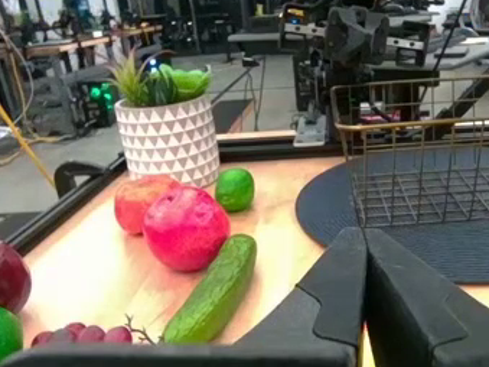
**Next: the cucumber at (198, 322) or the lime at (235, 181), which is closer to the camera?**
That's the cucumber.

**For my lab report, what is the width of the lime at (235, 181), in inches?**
1.8 in or so.

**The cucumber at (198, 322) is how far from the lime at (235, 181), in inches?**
Around 10.0 in.

